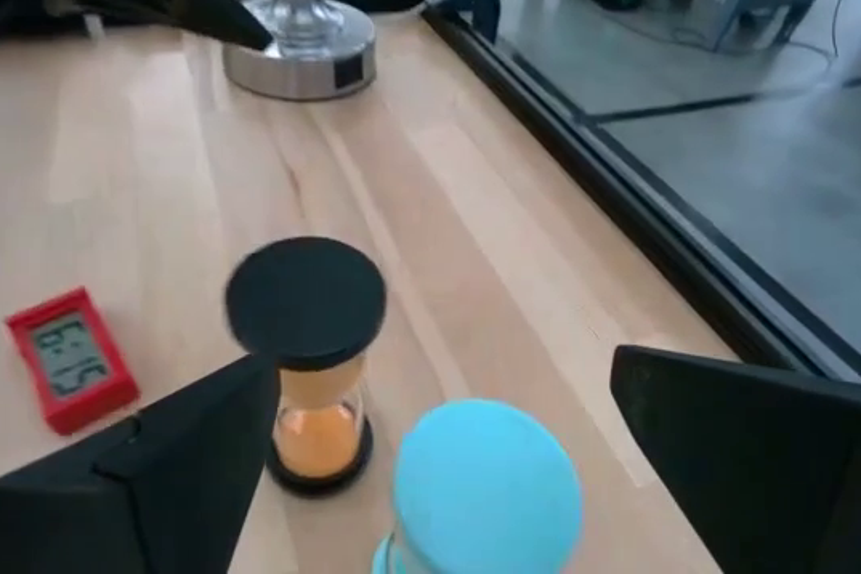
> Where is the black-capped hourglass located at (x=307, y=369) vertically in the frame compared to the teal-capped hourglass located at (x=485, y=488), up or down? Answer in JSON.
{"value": "up"}
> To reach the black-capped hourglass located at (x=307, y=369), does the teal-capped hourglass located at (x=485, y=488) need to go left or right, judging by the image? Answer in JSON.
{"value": "left"}
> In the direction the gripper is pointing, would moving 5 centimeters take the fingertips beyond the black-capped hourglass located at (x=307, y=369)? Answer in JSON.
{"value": true}
